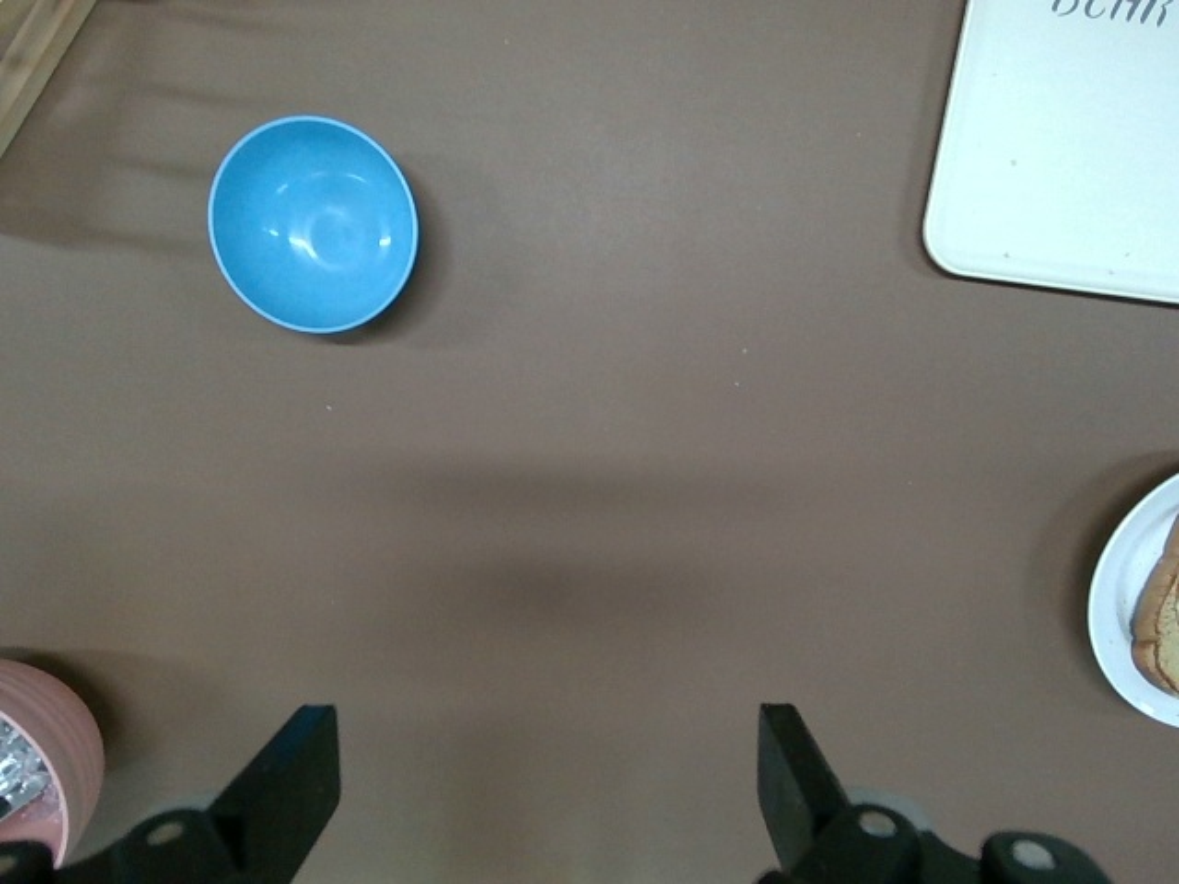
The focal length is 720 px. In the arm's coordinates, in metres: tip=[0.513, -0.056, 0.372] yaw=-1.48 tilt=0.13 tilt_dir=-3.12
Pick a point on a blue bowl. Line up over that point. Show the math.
Blue bowl: pixel (314, 216)
Going straight down, the gripper lands at: (585, 424)
Error right in the picture ≈ -0.185 m
Error up in the picture ≈ 0.152 m
Picture right, in the arm's axes = (cos(yaw), sin(yaw)) = (cos(-1.48), sin(-1.48)) = (0.091, -0.996)
Picture up, in the arm's axes = (-sin(yaw), cos(yaw)) = (0.996, 0.091)
Move = error right * picture right + error up * picture up = -0.185 * (0.091, -0.996) + 0.152 * (0.996, 0.091) = (0.135, 0.198) m
Goal = tip + move = (0.513, -0.056) + (0.135, 0.198) = (0.648, 0.142) m
Length of the move = sqrt(0.135^2 + 0.198^2) = 0.240 m
Lined up already (within 0.02 m)? 0.240 >= 0.02, so no
